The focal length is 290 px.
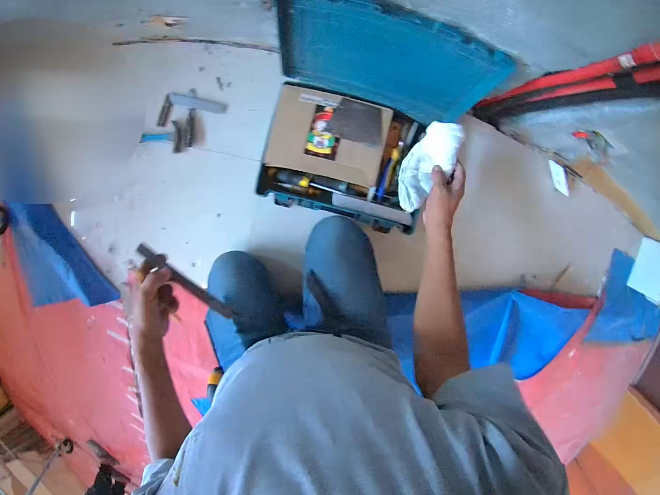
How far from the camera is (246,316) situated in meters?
0.574

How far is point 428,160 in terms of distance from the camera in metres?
0.549

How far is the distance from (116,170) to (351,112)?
74.4cm

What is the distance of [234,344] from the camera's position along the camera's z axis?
0.534 meters

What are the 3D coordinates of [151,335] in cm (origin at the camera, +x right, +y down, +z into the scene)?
(-28.0, 13.8, 37.8)

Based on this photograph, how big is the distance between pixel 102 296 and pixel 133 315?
68.1 centimetres

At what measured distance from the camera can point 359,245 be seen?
666 mm

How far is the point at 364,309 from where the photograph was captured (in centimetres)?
55.9

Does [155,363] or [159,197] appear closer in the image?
[155,363]

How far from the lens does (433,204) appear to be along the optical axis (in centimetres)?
50.6

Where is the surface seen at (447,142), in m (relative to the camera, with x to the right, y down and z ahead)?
(0.237, -0.211, 0.523)

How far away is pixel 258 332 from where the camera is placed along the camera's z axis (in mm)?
550

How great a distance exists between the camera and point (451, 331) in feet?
1.342

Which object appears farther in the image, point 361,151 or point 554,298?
point 554,298

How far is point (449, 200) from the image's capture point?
1.633ft

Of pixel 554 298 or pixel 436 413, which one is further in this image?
pixel 554 298

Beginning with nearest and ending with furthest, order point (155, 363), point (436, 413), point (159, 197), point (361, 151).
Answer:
point (436, 413), point (155, 363), point (361, 151), point (159, 197)

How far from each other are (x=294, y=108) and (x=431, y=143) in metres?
0.324

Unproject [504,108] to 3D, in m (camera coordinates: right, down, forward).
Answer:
(0.467, -0.371, 0.607)

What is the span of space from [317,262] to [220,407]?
40.9cm

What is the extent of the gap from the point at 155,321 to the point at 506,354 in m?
1.062

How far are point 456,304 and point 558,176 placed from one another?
64.6cm

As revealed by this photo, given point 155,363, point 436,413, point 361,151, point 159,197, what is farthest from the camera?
point 159,197
